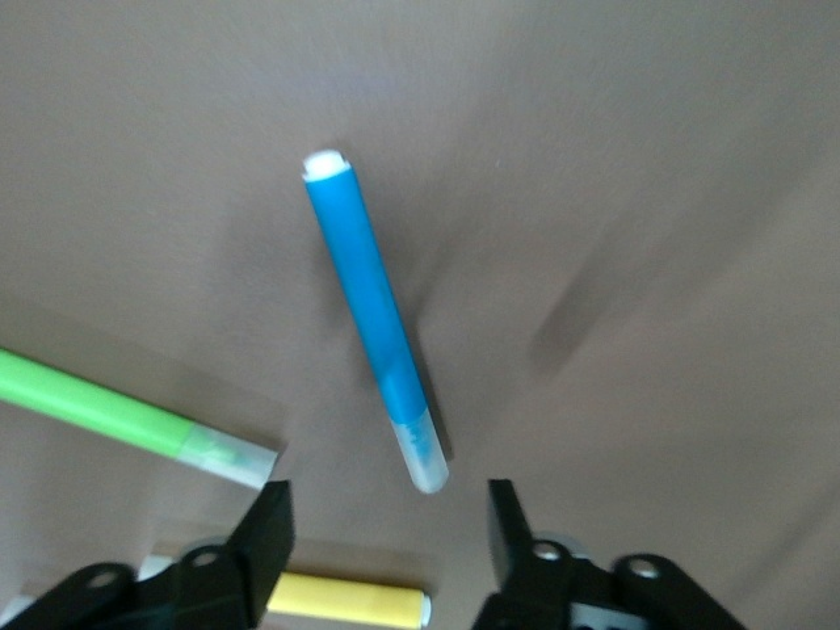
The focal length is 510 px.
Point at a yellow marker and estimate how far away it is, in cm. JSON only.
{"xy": [307, 596], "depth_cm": 22.7}
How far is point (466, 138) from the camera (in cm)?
15.9
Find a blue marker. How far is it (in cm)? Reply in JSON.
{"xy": [331, 180], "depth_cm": 14.6}
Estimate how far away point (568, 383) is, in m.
0.196
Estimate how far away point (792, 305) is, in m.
0.186
